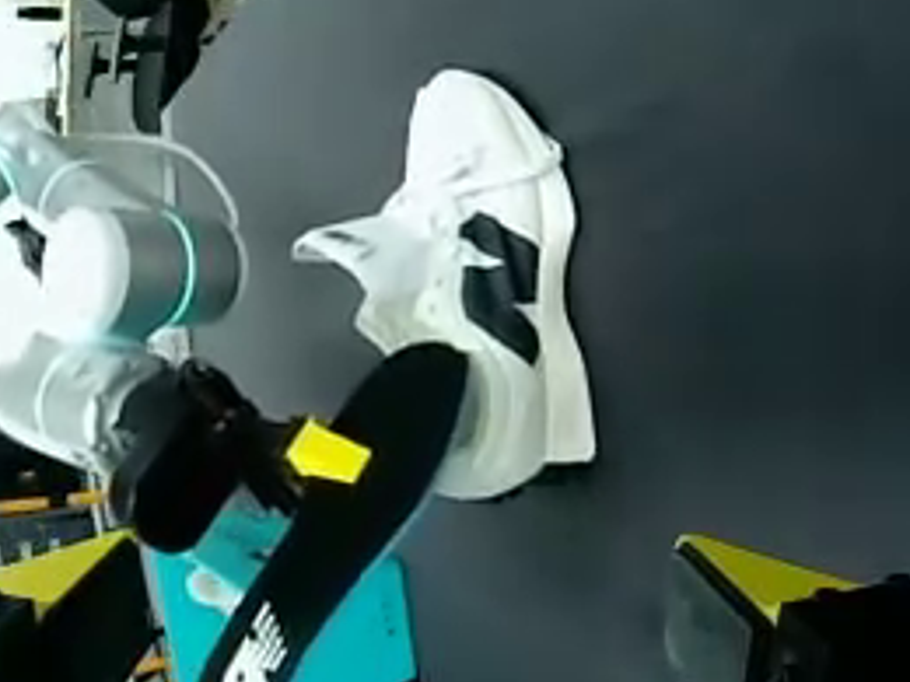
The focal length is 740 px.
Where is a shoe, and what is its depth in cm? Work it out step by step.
Pixel: (460, 267)
Opposite edges: (380, 348), (571, 232)
Span in the image = √((571 − 380)² + (348 − 232)²) = 223 px
Physical span ≈ 14.3 cm
Distance = focal length × physical span / span in the image = 740 × 14.3 / 223 = 47.5 cm
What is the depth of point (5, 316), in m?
3.005
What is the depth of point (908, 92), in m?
0.281
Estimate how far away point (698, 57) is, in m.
0.382
